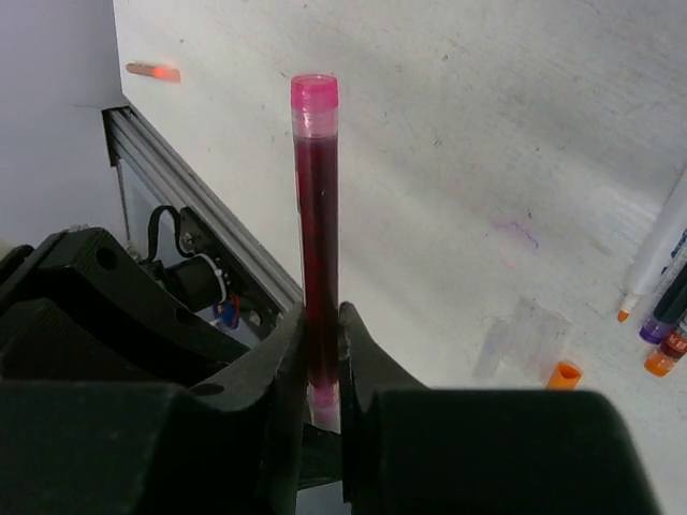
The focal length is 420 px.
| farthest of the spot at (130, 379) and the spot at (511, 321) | The spot at (511, 321). |
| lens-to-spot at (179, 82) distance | 437 millimetres. |
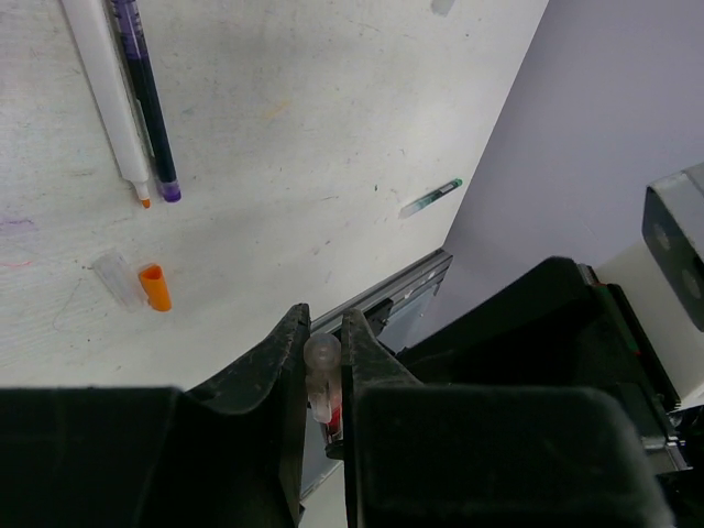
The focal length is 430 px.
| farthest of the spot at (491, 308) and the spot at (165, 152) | The spot at (165, 152). |
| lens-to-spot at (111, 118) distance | 188 millimetres. |
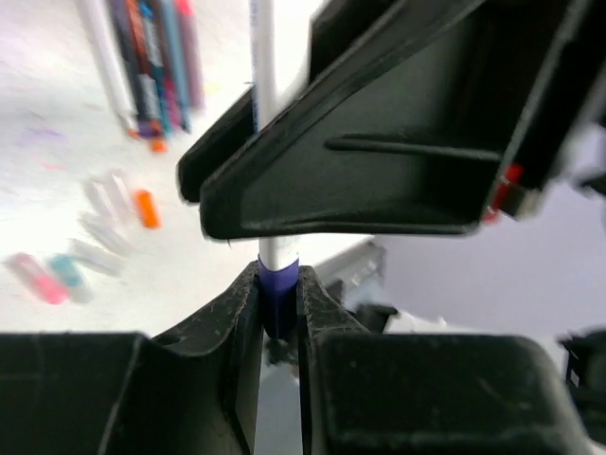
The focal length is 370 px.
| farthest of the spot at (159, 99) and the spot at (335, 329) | The spot at (159, 99). |
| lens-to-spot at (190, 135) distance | 338 millimetres. |
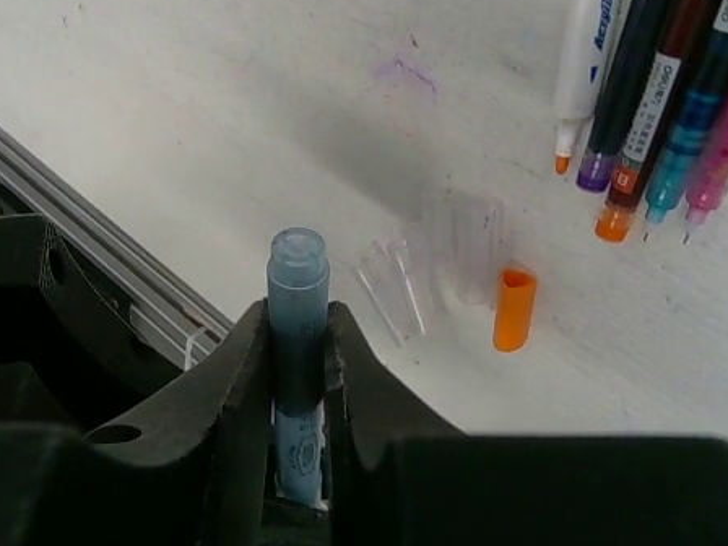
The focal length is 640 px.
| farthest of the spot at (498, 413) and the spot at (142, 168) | The spot at (142, 168). |
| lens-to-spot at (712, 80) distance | 164 millimetres. |
